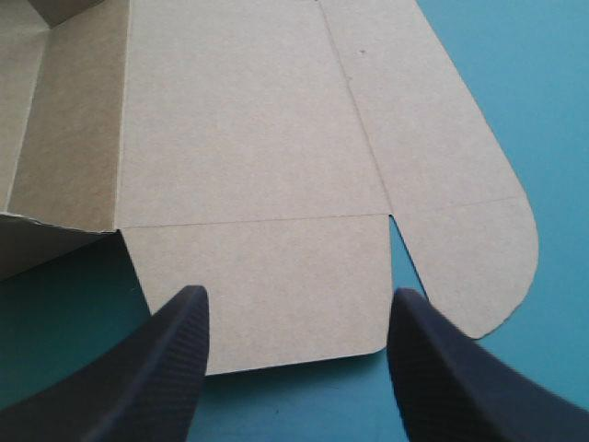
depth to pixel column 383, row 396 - 25.5 cm
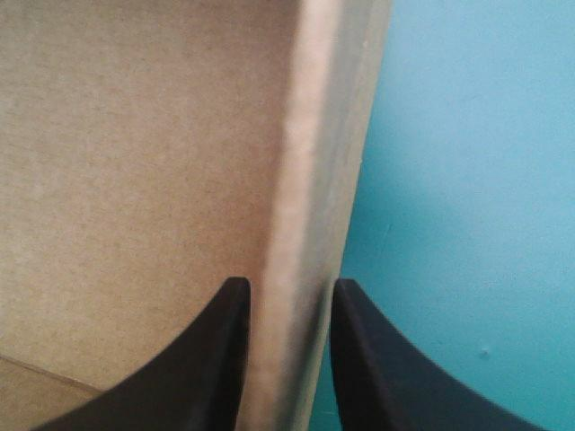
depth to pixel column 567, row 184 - 17.4 cm
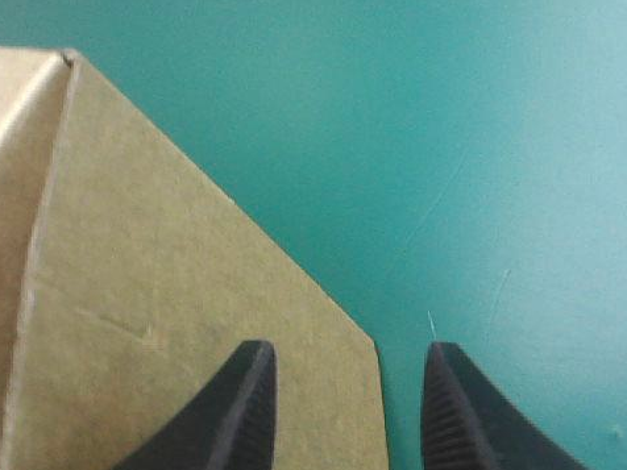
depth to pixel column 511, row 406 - 9.5 cm
